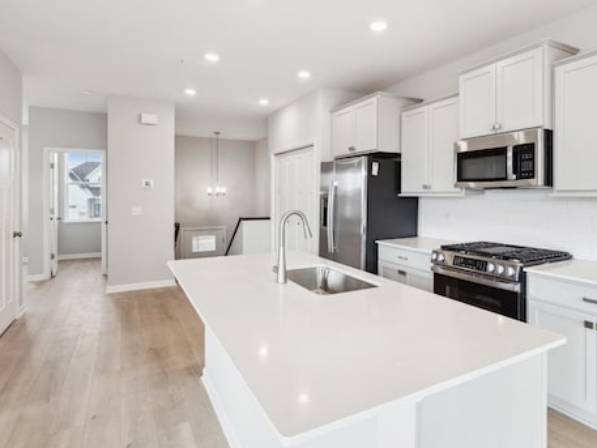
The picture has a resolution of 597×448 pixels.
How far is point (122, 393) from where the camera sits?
2.82 metres

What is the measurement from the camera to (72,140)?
262 inches

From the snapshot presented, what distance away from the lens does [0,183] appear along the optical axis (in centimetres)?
388

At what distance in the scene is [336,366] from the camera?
111cm

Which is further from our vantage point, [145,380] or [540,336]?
[145,380]

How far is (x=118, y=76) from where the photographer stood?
4527 mm

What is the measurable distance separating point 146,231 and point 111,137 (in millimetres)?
1360

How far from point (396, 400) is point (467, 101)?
275 centimetres

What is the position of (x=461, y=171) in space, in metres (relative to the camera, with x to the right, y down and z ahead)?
(1.36, -0.43, 3.11)

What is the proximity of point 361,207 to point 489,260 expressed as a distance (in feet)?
4.93

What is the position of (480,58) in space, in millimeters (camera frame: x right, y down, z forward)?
(1650, -1503, 3332)

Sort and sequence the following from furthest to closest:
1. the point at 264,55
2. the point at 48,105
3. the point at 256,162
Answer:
the point at 256,162 → the point at 48,105 → the point at 264,55

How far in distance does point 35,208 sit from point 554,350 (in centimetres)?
737

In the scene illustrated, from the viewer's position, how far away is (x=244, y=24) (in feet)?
9.88

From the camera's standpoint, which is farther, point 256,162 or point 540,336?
point 256,162

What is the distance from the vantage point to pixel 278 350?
1.23 metres

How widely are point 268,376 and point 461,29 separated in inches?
119

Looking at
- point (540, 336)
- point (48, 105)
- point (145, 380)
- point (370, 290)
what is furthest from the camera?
point (48, 105)

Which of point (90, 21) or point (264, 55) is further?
point (264, 55)

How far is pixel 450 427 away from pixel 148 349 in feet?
9.82

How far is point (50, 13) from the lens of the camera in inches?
117

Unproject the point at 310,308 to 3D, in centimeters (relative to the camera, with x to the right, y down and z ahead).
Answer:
(6, 35, 165)

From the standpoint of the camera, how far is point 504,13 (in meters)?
2.63
